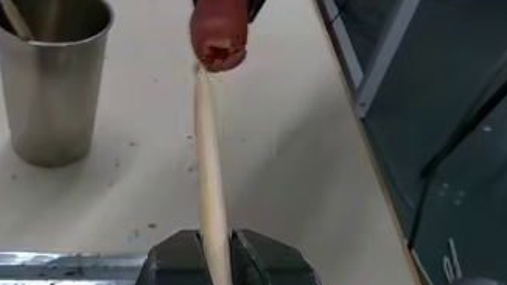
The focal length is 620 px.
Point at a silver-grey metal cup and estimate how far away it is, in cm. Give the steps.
Location: (50, 72)
Opposite edges: (2, 82), (102, 64)
Apparent size = sqrt((102 - 2)^2 + (82 - 64)^2) = 102 px
Real size ≈ 5.1 cm
Distance = focal length * real size / apparent size = 620 * 5.1 / 102 = 31.0 cm
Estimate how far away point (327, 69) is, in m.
0.432
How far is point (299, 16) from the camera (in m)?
0.481
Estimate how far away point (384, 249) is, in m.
0.314
